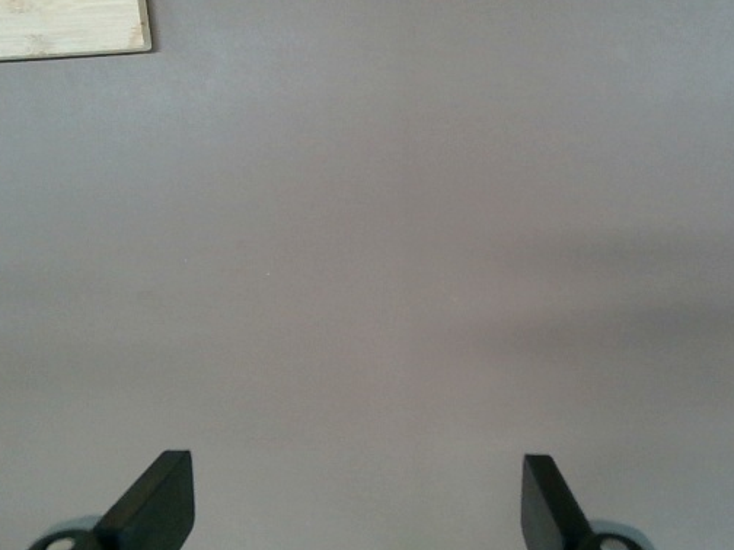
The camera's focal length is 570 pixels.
Q1. Please report the distance between the lens and point 492,218. Answer in a sentence.
A1. Its depth is about 55.1 cm.

Q2. Please report the distance between the lens and point 418,169. Answer in a sentence.
A2. Its depth is about 54.3 cm.

Q3. Please report the distance between the lens and point 128,482. Answer in a sentence.
A3. Its depth is about 65.8 cm.

Q4. Please report the distance between the lens and point 131,547. Answer in a sentence.
A4. Its depth is about 12.3 cm.

